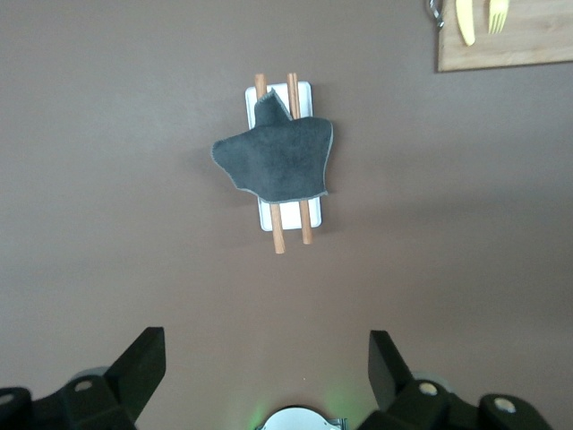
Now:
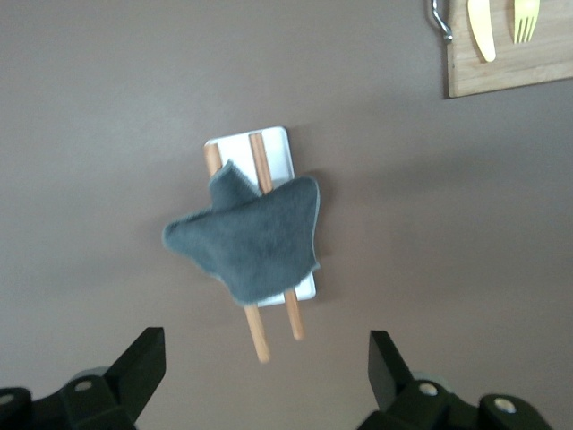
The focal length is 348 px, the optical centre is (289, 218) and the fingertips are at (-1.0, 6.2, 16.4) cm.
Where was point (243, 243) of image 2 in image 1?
[276, 151]
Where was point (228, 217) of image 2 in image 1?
[268, 129]
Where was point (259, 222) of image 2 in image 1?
[289, 137]
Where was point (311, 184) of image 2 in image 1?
[327, 123]
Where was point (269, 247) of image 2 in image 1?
[294, 159]
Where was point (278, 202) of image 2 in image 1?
[304, 126]
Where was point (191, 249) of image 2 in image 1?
[234, 157]
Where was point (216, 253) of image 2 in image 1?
[254, 158]
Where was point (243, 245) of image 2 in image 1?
[275, 153]
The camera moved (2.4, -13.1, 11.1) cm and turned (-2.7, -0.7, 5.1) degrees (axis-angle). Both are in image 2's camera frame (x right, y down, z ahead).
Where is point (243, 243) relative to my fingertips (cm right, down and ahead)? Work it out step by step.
Match in image 1: (276, 151)
Lens distortion: small
With the camera's turn undone = (276, 151) rotated by (2.7, 0.7, -5.1) degrees = (273, 135)
Shift in y = 135 - 243 = -108 px
Pixels from centre = 135 - 218 = -83 px
Depth = (focal length * move down - pixels from centre * move ahead) / shift = (348 * (-13.1) - (-83) * 11.1) / (-108) = (-4558.8 - (-921.3)) / (-108) = -3637.5 / (-108) = 33.7 cm
Right of the camera = (x - centre x) * depth / focal length = (243 - 289) * 33.7 / 348 = -4.5 cm
Down from the camera = (y - centre y) * depth / focal length = (243 - 218) * 33.7 / 348 = 2.4 cm
Offset = (right, down, depth) - fingertips = (-4.5, 2.4, 33.7) - (-1.0, 6.2, 16.4) = (-3.5, -3.8, 17.3) cm
Between the fingers? no
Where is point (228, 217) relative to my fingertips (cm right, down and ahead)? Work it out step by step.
Match in image 1: (268, 129)
Lens distortion: small
With the camera's turn undone = (268, 129) rotated by (2.7, 0.7, -5.1) degrees = (263, 113)
Shift in y = 113 - 217 = -104 px
Pixels from centre = 113 - 218 = -105 px
Depth = (focal length * move down - pixels from centre * move ahead) / shift = (348 * (-13.1) - (-105) * 11.1) / (-104) = (-4558.8 - (-1165.5)) / (-104) = -3393.3 / (-104) = 32.6 cm
Right of the camera = (x - centre x) * depth / focal length = (228 - 289) * 32.6 / 348 = -5.7 cm
Down from the camera = (y - centre y) * depth / focal length = (217 - 218) * 32.6 / 348 = -0.1 cm
Offset = (right, down, depth) - fingertips = (-5.7, -0.1, 32.6) - (-1.0, 6.2, 16.4) = (-4.7, -6.3, 16.2) cm
Between the fingers? no
